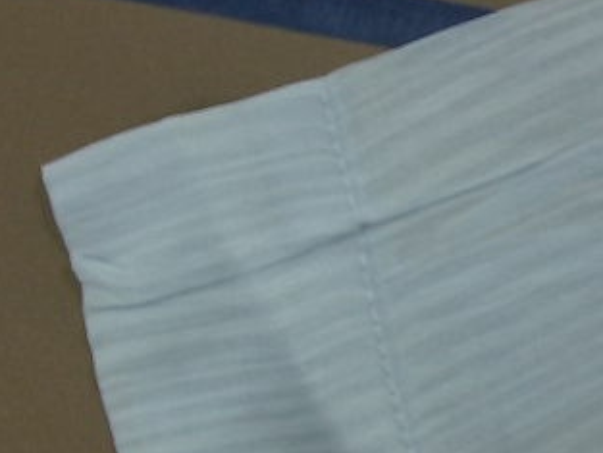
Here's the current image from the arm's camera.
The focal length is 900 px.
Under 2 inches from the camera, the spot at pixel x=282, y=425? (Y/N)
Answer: N
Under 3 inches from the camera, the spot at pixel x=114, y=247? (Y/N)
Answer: N
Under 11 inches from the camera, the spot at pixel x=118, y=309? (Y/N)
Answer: Y
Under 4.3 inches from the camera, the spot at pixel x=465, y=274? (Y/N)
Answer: N
